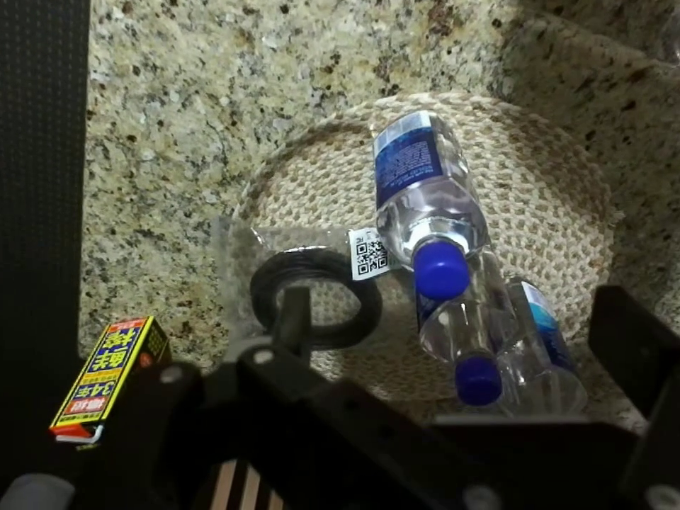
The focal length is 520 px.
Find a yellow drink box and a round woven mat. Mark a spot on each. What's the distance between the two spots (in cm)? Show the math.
Yellow drink box: pixel (107, 367), depth ≈ 49.7 cm
Round woven mat: pixel (538, 163), depth ≈ 43.5 cm
Offset across the image ≈ 43.3 cm
Depth offset = 49.7 - 43.5 = 6.2 cm
Distance = √(offset across the image² + depth offset²) = √(43.3² + 6.2²) = 43.7 cm
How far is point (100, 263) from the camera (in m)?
0.504
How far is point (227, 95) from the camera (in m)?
0.405
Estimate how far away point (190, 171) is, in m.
0.444
